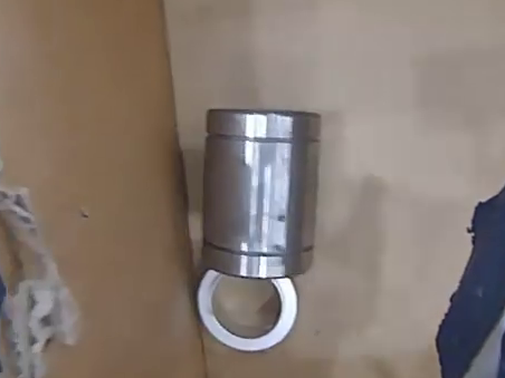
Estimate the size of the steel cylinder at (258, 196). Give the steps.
True size ≈ 6.9 cm
Endpoints: (255, 278), (263, 110)
Size in the image = sqrt((263 - 255)^2 + (278 - 110)^2) = 168 px
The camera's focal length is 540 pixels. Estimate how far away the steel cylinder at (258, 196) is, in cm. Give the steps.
Depth = focal length * true size / size in the image = 540 * 6.9 / 168 = 22.2 cm
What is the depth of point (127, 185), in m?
0.205
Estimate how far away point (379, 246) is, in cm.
26.0
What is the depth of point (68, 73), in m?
0.167
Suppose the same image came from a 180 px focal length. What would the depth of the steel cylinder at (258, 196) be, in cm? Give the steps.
Depth = focal length * true size / size in the image = 180 * 6.9 / 168 = 7.4 cm
